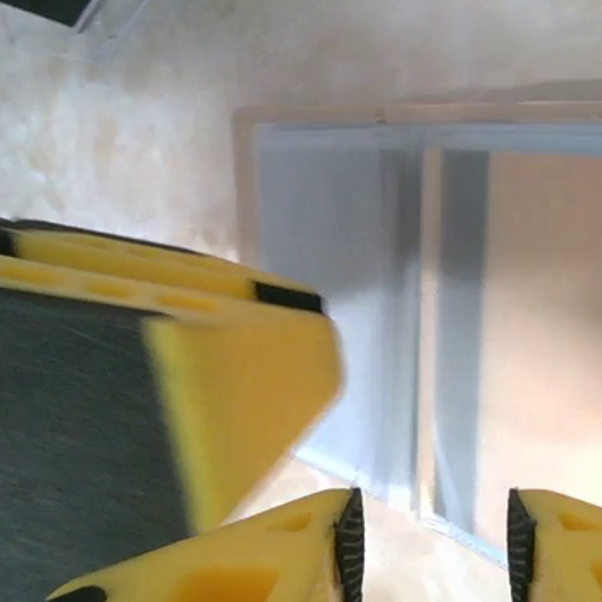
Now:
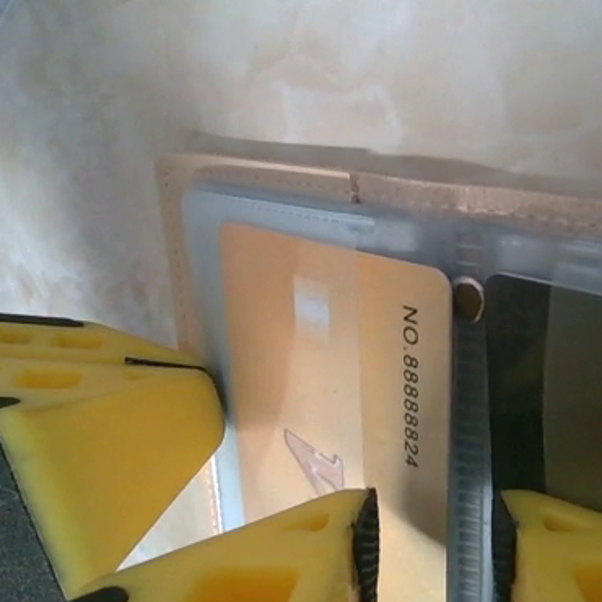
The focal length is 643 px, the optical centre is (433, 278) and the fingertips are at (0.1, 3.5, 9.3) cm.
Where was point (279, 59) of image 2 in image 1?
[331, 47]
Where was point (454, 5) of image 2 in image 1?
[442, 3]
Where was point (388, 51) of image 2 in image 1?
[402, 34]
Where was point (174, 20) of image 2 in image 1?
[259, 28]
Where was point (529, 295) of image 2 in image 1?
[477, 164]
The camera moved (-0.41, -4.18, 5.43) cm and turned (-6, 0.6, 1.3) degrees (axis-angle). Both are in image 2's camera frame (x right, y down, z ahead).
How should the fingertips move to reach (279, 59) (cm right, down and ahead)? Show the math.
Match in image 1: (331, 47)
Lens distortion: small
With the camera's turn undone = (331, 47) rotated by (6, -0.6, -1.3) degrees = (313, -30)
Shift in y = -30 - 59 = -89 px
Pixels from centre = -30 - 278 = -308 px
Depth = (focal length * move down - pixels from centre * move ahead) / shift = (643 * (-4.18) - (-308) * 5.43) / (-89) = (-2687.74 - (-1672.44)) / (-89) = -1015.3 / (-89) = 11.4 cm
Right of the camera = (x - centre x) * depth / focal length = (279 - 433) * 11.4 / 643 = -2.7 cm
Down from the camera = (y - centre y) * depth / focal length = (59 - 278) * 11.4 / 643 = -3.9 cm
From the fingertips = (right, down, depth) - fingertips = (-2.7, -3.9, 11.4) - (0.1, 3.5, 9.3) = (-2.8, -7.4, 2.1) cm
Between the fingers? no
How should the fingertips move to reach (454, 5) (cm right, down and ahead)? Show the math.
Match in image 1: (442, 3)
Lens distortion: small
With the camera's turn undone = (442, 3) rotated by (6, -0.6, -1.3) degrees = (428, -81)
Shift in y = -81 - 5 = -86 px
Pixels from centre = -81 - 278 = -359 px
Depth = (focal length * move down - pixels from centre * move ahead) / shift = (643 * (-4.18) - (-359) * 5.43) / (-86) = (-2687.74 - (-1949.37)) / (-86) = -738.37 / (-86) = 8.6 cm
Right of the camera = (x - centre x) * depth / focal length = (454 - 433) * 8.6 / 643 = 0.3 cm
Down from the camera = (y - centre y) * depth / focal length = (5 - 278) * 8.6 / 643 = -3.7 cm
From the fingertips = (right, down, depth) - fingertips = (0.3, -3.7, 8.6) - (0.1, 3.5, 9.3) = (0.2, -7.2, -0.7) cm
Between the fingers? no
